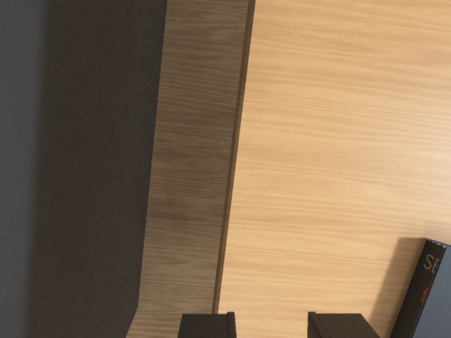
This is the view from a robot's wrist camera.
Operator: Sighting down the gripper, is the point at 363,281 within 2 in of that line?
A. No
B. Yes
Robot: A.
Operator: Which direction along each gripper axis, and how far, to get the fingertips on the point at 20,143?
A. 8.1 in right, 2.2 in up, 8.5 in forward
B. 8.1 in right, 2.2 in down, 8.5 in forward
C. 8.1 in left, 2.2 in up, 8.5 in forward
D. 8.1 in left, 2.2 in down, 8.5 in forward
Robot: C.
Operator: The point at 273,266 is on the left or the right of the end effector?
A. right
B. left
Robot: A.
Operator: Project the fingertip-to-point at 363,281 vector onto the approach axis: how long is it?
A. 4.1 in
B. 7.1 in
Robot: A.
